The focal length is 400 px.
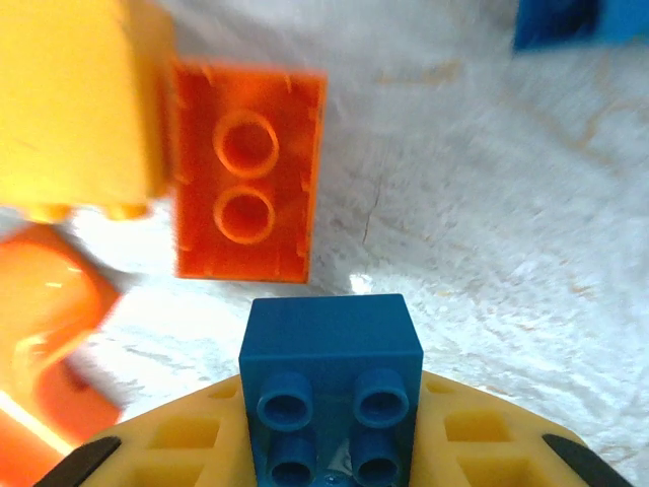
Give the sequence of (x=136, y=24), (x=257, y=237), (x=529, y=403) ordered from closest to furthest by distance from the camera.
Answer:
(x=136, y=24), (x=257, y=237), (x=529, y=403)

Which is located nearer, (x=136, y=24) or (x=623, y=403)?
(x=136, y=24)

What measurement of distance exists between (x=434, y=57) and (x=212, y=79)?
5.8cm

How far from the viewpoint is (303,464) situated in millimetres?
73

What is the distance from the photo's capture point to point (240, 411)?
7.2 cm

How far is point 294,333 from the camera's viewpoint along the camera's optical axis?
0.073 m

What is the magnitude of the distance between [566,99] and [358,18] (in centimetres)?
6.2

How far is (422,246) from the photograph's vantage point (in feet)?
0.398

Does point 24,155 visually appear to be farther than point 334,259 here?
No

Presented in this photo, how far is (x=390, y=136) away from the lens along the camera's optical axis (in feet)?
0.355

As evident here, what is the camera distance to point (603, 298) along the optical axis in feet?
0.443

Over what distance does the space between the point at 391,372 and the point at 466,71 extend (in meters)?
0.080

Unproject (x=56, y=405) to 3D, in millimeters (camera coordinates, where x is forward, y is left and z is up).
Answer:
(116, 80, -48)

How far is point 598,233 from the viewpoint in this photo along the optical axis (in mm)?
125

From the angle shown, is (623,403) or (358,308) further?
(623,403)

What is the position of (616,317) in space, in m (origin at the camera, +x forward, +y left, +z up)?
(0.138, -0.102, -0.026)

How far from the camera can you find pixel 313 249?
0.118 metres

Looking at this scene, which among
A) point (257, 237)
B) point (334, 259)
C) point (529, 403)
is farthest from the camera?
point (529, 403)

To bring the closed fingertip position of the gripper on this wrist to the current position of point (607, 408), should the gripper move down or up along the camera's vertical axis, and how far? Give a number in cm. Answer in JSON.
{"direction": "down", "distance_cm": 3.0}

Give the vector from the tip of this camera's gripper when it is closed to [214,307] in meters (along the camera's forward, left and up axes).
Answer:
(0.029, 0.036, 0.016)

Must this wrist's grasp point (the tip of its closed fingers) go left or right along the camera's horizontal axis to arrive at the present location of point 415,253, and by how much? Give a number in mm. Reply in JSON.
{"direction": "right", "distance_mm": 26}

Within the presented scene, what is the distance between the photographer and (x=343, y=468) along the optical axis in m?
0.079

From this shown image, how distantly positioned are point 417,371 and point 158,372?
0.095m

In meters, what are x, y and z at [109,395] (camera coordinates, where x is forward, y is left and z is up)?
(0.131, 0.073, -0.051)

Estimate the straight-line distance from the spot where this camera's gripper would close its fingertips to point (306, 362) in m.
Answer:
0.029

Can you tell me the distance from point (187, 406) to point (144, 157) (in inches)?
1.88
